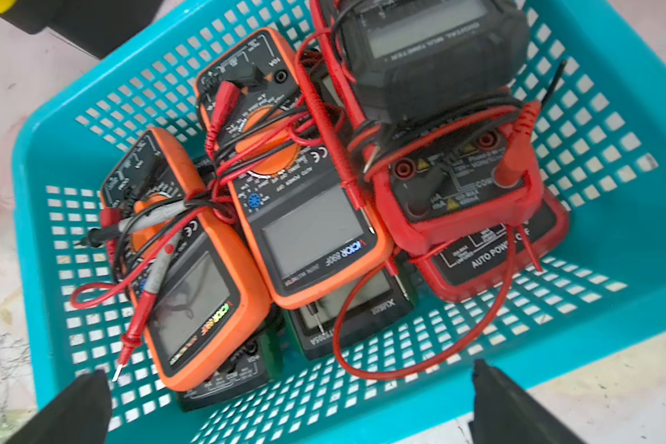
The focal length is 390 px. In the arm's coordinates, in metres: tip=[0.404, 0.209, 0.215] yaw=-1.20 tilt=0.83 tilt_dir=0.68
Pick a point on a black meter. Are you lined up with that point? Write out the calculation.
Black meter: at (386, 297)
Spot straight below the gripper: (368, 341)
Error right in the picture ≈ 0.013 m
Error up in the picture ≈ 0.025 m
Picture right, in the arm's axes = (cos(yaw), sin(yaw)) = (cos(-1.20), sin(-1.20)) = (0.362, -0.932)
Picture up, in the arm's axes = (-sin(yaw), cos(yaw)) = (0.932, 0.362)
Move = error right × picture right + error up × picture up = 0.013 × (0.362, -0.932) + 0.025 × (0.932, 0.362) = (0.028, -0.003) m
New position = tip + move = (0.404, 0.209) + (0.028, -0.003) = (0.432, 0.206) m
Distance to move = √(0.028² + (-0.003)²) = 0.028 m
Lined up (within 0.02 m)? 0.028 ≥ 0.02, so no
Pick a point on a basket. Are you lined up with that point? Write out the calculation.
Basket: at (665, 249)
Spot straight below the gripper: (368, 341)
Error right in the picture ≈ 0.134 m
Error up in the picture ≈ 0.042 m
Picture right, in the arm's axes = (cos(yaw), sin(yaw)) = (cos(-1.20), sin(-1.20)) = (0.362, -0.932)
Picture up, in the arm's axes = (-sin(yaw), cos(yaw)) = (0.932, 0.362)
Move = error right × picture right + error up × picture up = 0.134 × (0.362, -0.932) + 0.042 × (0.932, 0.362) = (0.088, -0.110) m
New position = tip + move = (0.404, 0.209) + (0.088, -0.110) = (0.492, 0.099) m
Distance to move = √(0.088² + (-0.110)²) = 0.141 m
Lined up (within 0.02 m)? 0.141 ≥ 0.02, so no
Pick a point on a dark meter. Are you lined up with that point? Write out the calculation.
Dark meter: at (432, 34)
Spot straight below the gripper: (368, 341)
Error right in the picture ≈ 0.048 m
Error up in the picture ≈ 0.117 m
Picture right, in the arm's axes = (cos(yaw), sin(yaw)) = (cos(-1.20), sin(-1.20)) = (0.362, -0.932)
Picture up, in the arm's axes = (-sin(yaw), cos(yaw)) = (0.932, 0.362)
Move = error right × picture right + error up × picture up = 0.048 × (0.362, -0.932) + 0.117 × (0.932, 0.362) = (0.126, -0.002) m
New position = tip + move = (0.404, 0.209) + (0.126, -0.002) = (0.530, 0.207) m
Distance to move = √(0.126² + (-0.002)²) = 0.126 m
Lined up (within 0.02 m)? 0.126 ≥ 0.02, so no
